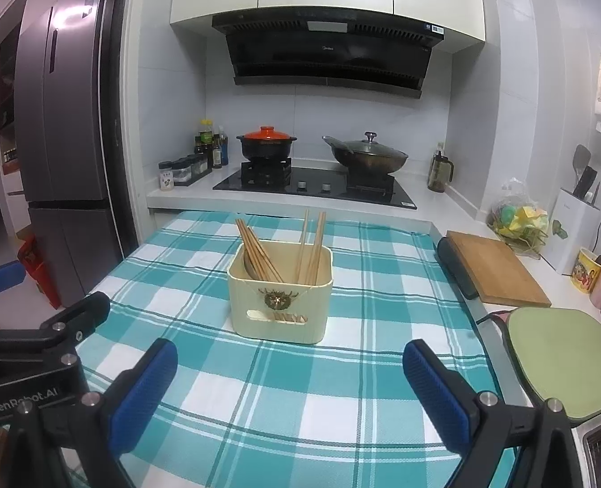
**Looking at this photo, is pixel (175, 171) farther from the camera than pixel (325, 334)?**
yep

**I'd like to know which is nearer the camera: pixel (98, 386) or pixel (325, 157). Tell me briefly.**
Closer: pixel (98, 386)

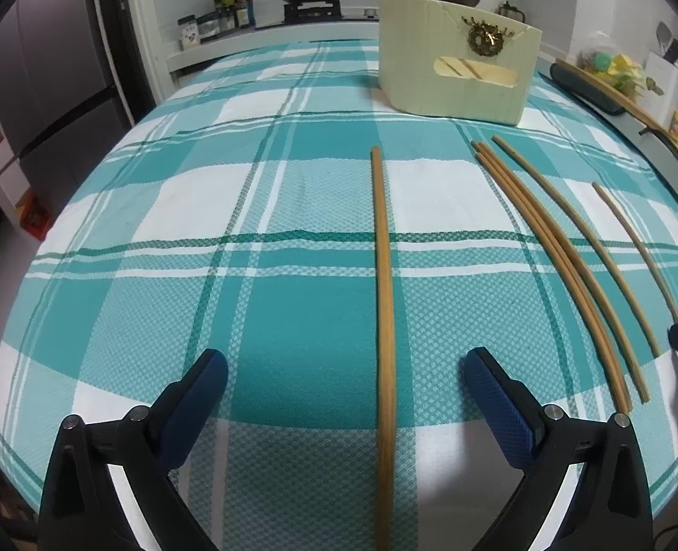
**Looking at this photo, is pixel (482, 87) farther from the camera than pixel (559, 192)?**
yep

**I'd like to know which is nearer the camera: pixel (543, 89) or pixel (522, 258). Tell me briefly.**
Closer: pixel (522, 258)

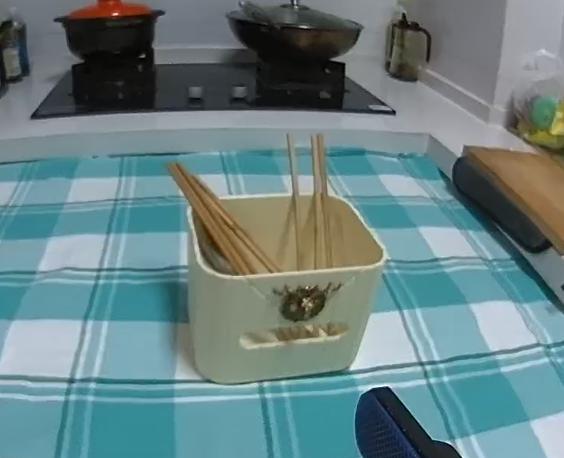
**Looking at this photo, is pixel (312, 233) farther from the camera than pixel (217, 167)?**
nope

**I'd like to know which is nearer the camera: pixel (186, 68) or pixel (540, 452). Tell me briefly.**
Closer: pixel (540, 452)

